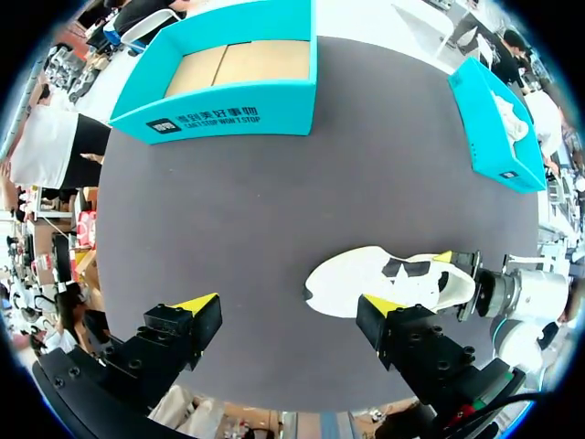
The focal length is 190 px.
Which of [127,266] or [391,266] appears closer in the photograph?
[391,266]

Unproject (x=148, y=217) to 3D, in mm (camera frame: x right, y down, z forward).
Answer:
(-305, -15, 334)

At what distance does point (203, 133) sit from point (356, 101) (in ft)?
0.997

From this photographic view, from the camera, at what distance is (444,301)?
0.232m

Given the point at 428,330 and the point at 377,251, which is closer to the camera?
the point at 428,330

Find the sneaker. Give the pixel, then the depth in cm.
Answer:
[384, 279], 24.4 cm

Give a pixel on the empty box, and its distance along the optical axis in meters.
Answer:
[228,114], 0.247 meters

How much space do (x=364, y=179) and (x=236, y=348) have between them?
1.345 feet

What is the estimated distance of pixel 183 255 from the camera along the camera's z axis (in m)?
0.329

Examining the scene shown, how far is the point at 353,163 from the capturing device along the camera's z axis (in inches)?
12.35

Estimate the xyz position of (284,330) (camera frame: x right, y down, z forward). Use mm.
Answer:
(-11, 198, 321)

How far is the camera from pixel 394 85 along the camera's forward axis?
1.005 feet

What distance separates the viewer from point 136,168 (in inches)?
13.21

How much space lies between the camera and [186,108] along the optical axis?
215 millimetres

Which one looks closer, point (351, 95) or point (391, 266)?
point (391, 266)

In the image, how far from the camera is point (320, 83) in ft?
1.031

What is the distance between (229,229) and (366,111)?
1.126 ft

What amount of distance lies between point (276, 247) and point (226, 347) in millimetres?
243

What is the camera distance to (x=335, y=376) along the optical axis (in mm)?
316
